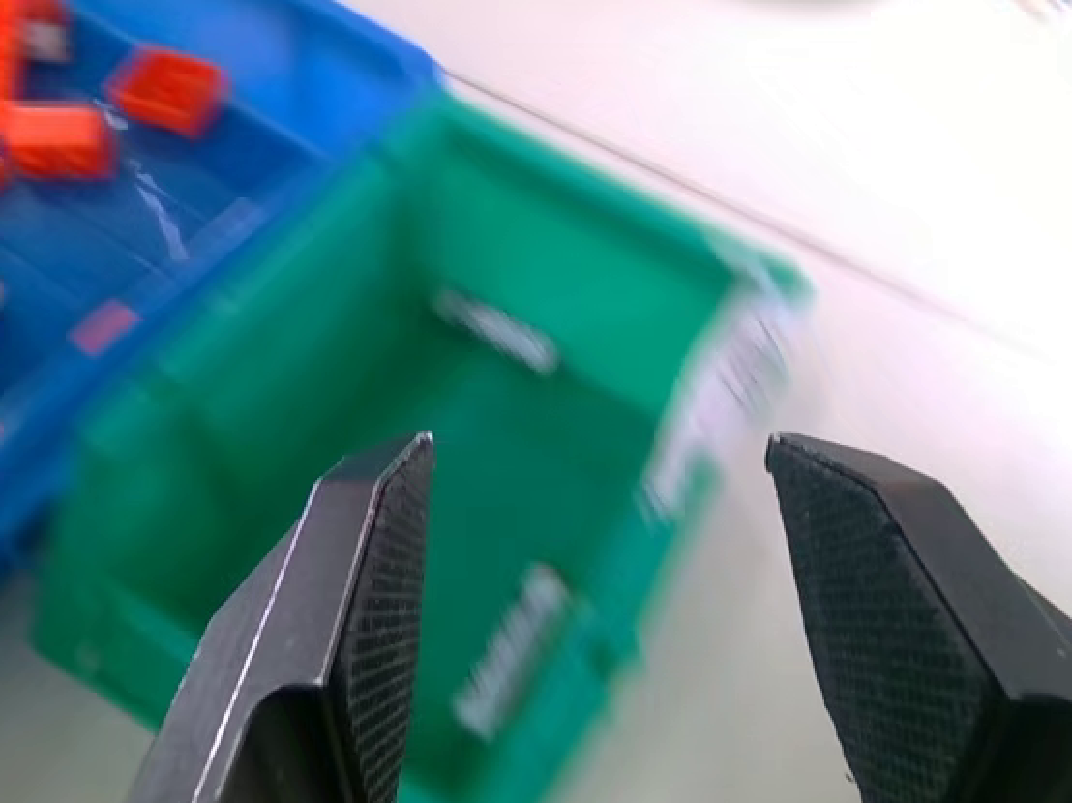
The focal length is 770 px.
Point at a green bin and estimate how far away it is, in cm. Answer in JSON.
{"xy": [475, 293], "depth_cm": 25.4}
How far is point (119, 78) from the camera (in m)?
0.290
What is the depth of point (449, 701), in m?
0.202
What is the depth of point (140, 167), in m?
0.281
